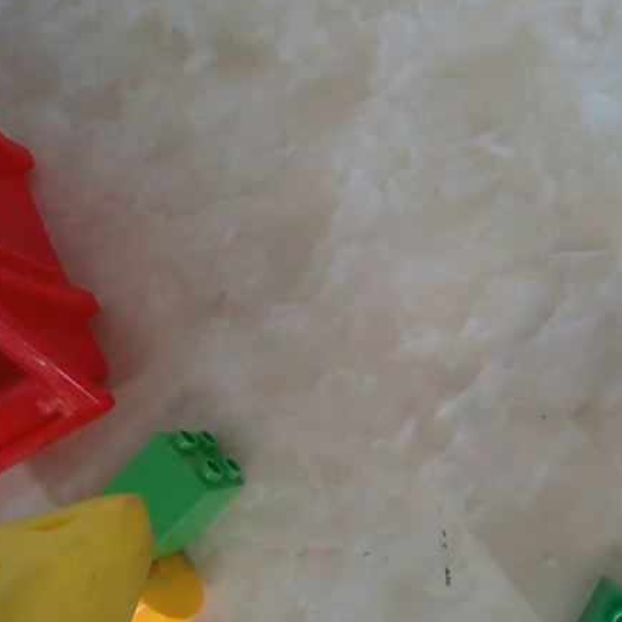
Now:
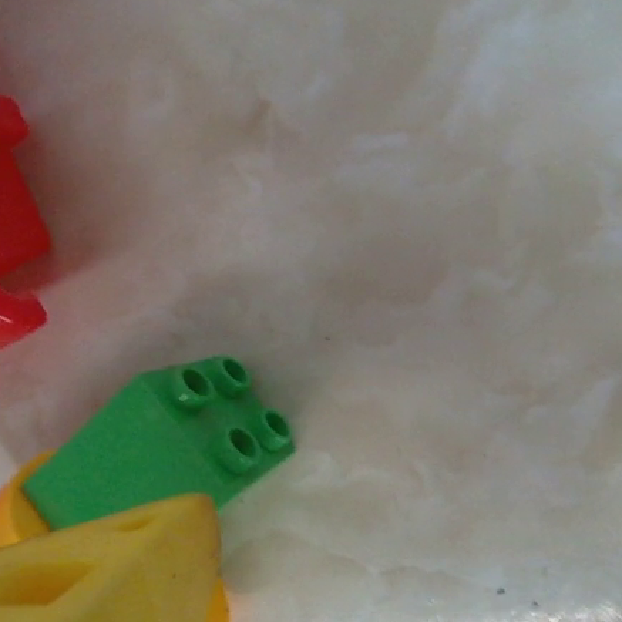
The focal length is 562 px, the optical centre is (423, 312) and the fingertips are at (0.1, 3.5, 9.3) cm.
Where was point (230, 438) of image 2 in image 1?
[207, 463]
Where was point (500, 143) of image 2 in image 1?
[347, 302]
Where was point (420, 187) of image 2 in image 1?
[308, 328]
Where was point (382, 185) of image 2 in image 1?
[288, 330]
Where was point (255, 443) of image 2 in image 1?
[220, 468]
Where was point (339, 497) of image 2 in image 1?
[270, 509]
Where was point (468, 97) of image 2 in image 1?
[331, 281]
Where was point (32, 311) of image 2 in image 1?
[108, 399]
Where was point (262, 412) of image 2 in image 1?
[224, 458]
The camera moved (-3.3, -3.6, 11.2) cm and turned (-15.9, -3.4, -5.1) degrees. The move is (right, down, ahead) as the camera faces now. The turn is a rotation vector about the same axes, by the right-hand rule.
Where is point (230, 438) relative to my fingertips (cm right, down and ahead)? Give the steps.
In image 1: (207, 463)
Lens distortion: small
Without the rotation = (207, 463) rotated by (15.9, 3.4, 5.1) degrees = (245, 285)
Shift in y = 285 − 438 = -153 px
Pixels from centre = 285 − 312 = -27 px
Depth = (focal length × move down − pixels from centre × move ahead) ÷ shift = (562 × (-3.6) − (-27) × 11.2) ÷ (-153) = (-2023.2 − (-302.4)) ÷ (-153) = -1720.8 ÷ (-153) = 11.2 cm
Right of the camera = (x − centre x) × depth ÷ focal length = (230 − 423) × 11.2 ÷ 562 = -3.8 cm
Down from the camera = (y − centre y) × depth ÷ focal length = (438 − 312) × 11.2 ÷ 562 = 2.5 cm
From the fingertips = (right, down, depth) − fingertips = (-3.8, 2.5, 11.2) − (0.1, 3.5, 9.3) = (-3.9, -1.0, 1.9) cm
If I closed now, would that point be between the fingertips? no
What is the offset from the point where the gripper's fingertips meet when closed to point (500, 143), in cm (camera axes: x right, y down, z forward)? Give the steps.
In image 1: (347, 302)
Lens distortion: small
Without the rotation = (347, 302) rotated by (15.9, 3.4, 5.1) degrees = (387, 136)
Shift in x = 387 − 500 = -113 px
Pixels from centre = 387 − 423 = -36 px
Depth = (focal length × move right − pixels from centre × move ahead) ÷ shift = (562 × (-3.3) − (-36) × 11.2) ÷ (-113) = (-1854.6 − (-403.2)) ÷ (-113) = -1451.4 ÷ (-113) = 12.8 cm
Right of the camera = (x − centre x) × depth ÷ focal length = (500 − 423) × 12.8 ÷ 562 = 1.8 cm
Down from the camera = (y − centre y) × depth ÷ focal length = (143 − 312) × 12.8 ÷ 562 = -3.8 cm
From the fingertips = (right, down, depth) − fingertips = (1.8, -3.8, 12.8) − (0.1, 3.5, 9.3) = (1.7, -7.3, 3.5) cm
If I closed now, would that point be between the fingertips? no
